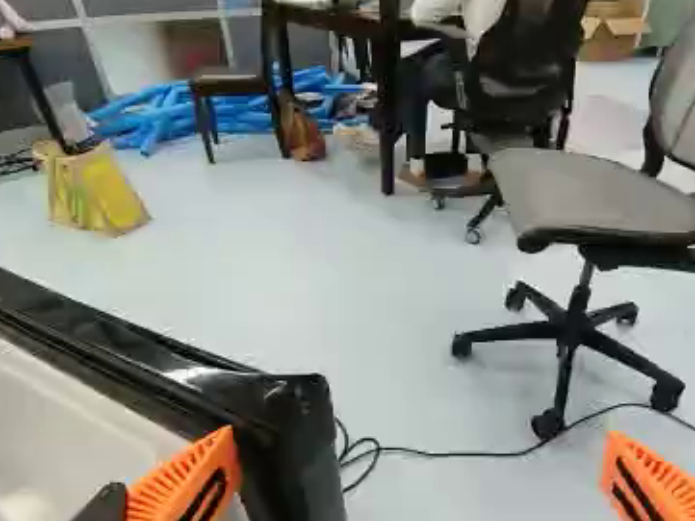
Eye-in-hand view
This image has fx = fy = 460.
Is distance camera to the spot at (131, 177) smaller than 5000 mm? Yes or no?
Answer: yes
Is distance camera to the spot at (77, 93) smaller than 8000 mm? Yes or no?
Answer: yes
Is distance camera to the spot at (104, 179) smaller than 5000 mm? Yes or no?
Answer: yes
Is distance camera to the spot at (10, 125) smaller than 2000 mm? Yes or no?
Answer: no
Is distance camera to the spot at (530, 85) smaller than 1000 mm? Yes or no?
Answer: no
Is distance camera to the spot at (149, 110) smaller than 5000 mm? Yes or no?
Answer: yes
